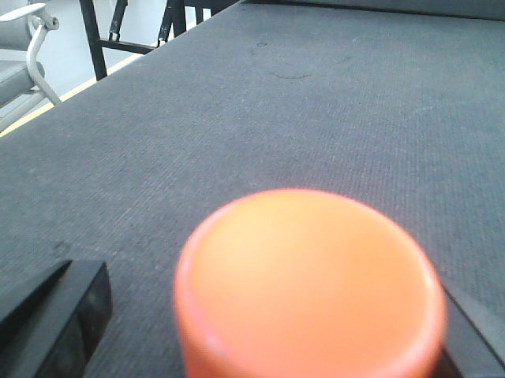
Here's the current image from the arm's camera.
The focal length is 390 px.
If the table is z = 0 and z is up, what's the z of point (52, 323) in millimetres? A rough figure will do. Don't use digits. Fifty-one millimetres
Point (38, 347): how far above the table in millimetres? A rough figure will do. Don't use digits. Fifty-three millimetres
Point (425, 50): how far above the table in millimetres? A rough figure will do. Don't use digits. Zero millimetres
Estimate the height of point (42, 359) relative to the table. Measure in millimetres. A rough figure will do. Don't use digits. Fifty-four millimetres
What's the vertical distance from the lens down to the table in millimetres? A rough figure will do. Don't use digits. One hundred twenty-one millimetres
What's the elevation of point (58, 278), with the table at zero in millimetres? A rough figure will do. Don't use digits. Forty-six millimetres
